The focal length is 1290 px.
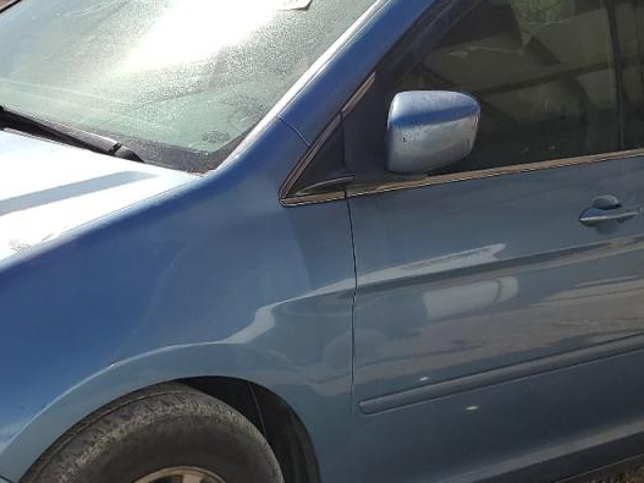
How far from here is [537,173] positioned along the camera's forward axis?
3474 mm

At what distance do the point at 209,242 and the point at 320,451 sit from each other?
603 millimetres

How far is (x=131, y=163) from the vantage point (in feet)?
9.76

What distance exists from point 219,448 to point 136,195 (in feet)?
1.91

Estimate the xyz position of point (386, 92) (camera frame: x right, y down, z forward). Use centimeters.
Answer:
(15, -36, 315)

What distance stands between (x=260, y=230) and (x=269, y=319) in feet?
0.66

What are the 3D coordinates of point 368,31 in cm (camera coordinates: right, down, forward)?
(11, -51, 319)

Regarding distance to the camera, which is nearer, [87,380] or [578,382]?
[87,380]

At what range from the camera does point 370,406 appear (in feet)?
10.2

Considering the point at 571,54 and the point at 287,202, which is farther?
the point at 571,54

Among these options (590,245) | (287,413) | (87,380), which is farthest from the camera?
(590,245)

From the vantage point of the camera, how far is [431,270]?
10.4ft

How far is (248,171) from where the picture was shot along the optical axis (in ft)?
9.54

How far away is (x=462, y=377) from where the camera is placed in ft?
10.8

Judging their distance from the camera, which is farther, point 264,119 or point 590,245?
point 590,245

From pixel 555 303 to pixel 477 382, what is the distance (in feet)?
1.11

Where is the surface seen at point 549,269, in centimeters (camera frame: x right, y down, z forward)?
(60, 8, 347)

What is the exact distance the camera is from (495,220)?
10.9 feet

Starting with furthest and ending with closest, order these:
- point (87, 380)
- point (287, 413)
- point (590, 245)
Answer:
point (590, 245) → point (287, 413) → point (87, 380)

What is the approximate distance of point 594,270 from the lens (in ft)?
11.8

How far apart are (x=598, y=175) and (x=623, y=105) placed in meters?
0.26

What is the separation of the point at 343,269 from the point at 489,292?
1.63ft

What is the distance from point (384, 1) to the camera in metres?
3.27
